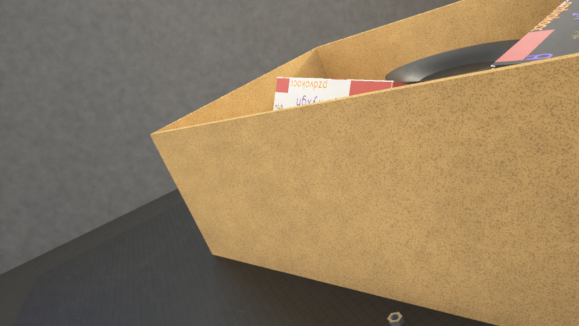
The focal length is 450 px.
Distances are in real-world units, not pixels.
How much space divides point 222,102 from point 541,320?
0.56m

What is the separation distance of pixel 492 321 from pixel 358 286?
14.8cm

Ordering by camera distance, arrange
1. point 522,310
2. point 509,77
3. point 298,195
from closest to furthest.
point 509,77 → point 522,310 → point 298,195

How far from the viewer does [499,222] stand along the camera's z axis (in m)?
0.33

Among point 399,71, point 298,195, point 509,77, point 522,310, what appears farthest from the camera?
point 399,71

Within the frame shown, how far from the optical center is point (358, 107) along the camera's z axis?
0.37 meters

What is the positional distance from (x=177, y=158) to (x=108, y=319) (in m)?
0.27

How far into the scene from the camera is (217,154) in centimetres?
56.8

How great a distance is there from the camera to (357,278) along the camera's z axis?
19.34 inches

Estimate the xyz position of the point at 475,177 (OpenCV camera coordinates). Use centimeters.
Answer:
(13.5, 1.1, 32.6)

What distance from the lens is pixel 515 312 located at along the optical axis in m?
0.36

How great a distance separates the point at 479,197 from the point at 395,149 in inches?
2.87

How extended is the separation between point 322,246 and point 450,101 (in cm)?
25.1

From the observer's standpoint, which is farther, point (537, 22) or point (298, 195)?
point (537, 22)

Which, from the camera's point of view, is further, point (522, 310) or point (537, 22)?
point (537, 22)

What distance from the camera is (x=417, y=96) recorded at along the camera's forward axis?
0.33 meters

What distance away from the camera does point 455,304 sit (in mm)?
405

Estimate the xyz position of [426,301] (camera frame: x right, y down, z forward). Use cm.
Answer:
(13.1, 13.2, 43.0)

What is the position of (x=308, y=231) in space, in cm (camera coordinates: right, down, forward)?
(2.2, 7.8, 51.2)

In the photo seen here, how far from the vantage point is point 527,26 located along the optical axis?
2.039 ft

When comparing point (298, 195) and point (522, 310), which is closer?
point (522, 310)

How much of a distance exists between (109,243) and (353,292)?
70.1 centimetres

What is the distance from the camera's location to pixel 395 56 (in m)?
0.79
